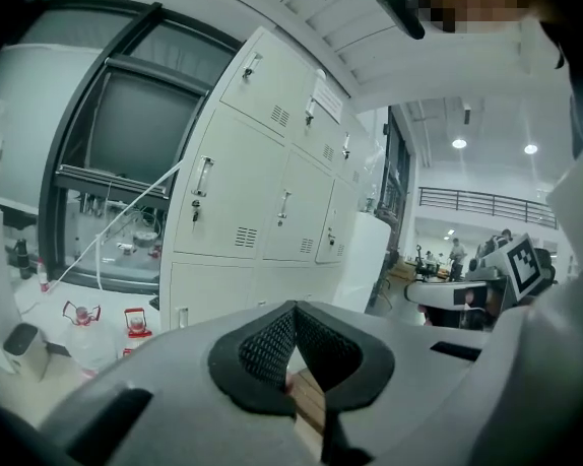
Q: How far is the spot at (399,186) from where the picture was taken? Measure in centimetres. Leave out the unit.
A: 379
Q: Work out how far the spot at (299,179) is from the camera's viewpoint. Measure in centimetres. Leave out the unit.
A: 58
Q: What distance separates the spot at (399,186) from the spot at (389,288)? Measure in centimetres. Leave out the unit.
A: 293
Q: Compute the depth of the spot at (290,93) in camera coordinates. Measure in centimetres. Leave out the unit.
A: 47
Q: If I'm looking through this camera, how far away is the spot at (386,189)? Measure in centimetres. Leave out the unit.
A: 332
